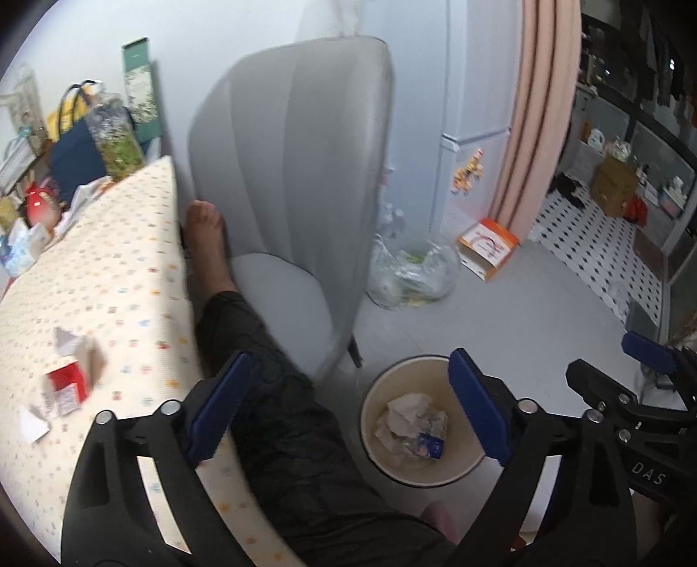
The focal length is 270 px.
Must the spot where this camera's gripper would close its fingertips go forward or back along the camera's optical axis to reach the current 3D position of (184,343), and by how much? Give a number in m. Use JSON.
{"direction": "forward", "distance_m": 0.052}

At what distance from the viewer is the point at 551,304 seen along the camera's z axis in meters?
0.968

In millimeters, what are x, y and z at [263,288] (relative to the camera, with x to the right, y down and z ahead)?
(-184, 19, 563)

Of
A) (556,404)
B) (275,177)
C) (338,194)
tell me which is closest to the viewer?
(338,194)

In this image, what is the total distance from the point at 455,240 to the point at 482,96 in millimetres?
640

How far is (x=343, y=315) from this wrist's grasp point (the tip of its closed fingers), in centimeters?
32.1

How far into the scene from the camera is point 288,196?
19.50 inches

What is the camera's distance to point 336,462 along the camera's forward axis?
25.1cm

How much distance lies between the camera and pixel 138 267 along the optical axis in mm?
206

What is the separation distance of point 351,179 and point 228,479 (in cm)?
31.6

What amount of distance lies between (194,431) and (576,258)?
1739 mm

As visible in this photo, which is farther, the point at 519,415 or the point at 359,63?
the point at 359,63

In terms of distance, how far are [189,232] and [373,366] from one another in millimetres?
703

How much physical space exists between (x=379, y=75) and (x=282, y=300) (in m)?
0.444

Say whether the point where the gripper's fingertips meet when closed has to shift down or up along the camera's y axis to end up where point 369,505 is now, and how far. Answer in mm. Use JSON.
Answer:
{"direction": "down", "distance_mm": 195}

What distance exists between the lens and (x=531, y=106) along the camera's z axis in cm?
69.9

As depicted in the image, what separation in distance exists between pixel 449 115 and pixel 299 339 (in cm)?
73.6

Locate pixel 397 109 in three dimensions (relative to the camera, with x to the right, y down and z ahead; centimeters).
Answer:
(17.3, -58.8, 78.5)

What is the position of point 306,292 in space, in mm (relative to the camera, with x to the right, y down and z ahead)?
(-87, 27, 553)

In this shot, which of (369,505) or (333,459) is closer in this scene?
(369,505)

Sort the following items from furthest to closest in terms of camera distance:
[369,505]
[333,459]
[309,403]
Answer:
[309,403] > [333,459] > [369,505]

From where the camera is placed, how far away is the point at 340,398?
81.9 centimetres

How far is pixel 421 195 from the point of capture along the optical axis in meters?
0.947

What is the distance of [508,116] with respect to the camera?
2.587 ft

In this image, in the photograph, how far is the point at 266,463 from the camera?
228mm

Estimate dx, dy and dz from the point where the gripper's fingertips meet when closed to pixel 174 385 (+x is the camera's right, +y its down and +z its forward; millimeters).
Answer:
(-117, 37, 12)
